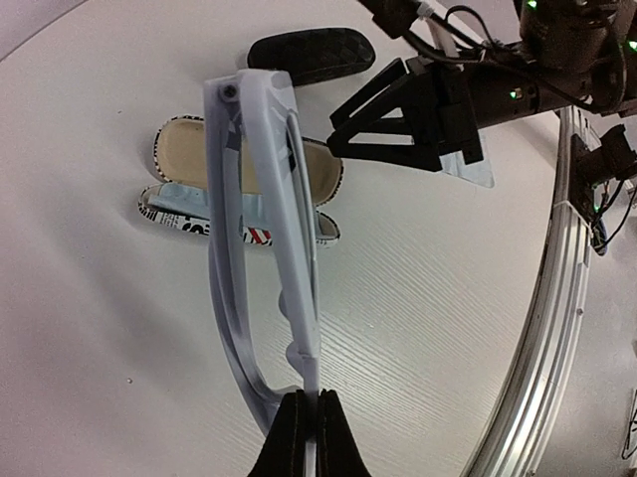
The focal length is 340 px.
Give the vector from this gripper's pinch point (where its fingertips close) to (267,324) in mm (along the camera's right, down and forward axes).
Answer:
(-34, 22, 178)

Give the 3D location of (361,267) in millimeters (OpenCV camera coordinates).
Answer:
(49, 32, 312)

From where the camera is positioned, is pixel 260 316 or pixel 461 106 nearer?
pixel 461 106

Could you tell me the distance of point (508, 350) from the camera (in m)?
0.339

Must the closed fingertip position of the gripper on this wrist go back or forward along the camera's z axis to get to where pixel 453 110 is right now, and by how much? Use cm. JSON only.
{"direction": "forward", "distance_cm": 9.4}

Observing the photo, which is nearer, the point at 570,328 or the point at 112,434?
the point at 112,434

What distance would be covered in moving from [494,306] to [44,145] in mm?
510

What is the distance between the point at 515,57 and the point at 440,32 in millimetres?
55

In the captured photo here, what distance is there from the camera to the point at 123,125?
282 mm

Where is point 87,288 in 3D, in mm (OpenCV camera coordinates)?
(-181, 46, 234)

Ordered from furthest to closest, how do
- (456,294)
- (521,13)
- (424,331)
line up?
(456,294), (424,331), (521,13)

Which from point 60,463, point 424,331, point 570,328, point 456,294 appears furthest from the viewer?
point 570,328

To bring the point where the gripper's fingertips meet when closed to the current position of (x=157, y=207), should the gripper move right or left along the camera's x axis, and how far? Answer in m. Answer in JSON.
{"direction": "left", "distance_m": 0.108}

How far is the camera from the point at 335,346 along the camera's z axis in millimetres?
284

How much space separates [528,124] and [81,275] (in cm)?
66.7

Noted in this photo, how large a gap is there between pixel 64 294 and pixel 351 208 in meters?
0.274

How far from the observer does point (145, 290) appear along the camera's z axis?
0.250 m

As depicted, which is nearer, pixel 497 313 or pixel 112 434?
pixel 112 434

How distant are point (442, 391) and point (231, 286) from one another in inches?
11.83

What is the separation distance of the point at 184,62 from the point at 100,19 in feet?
0.479

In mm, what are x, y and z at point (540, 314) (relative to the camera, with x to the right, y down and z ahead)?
(306, 108, 367)

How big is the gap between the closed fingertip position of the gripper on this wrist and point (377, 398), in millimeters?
220

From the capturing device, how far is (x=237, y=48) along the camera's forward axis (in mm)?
347

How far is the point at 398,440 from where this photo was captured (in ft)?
0.893

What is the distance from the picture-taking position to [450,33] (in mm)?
178

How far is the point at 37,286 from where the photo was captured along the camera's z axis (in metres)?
0.219

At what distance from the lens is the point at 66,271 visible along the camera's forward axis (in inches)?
9.13
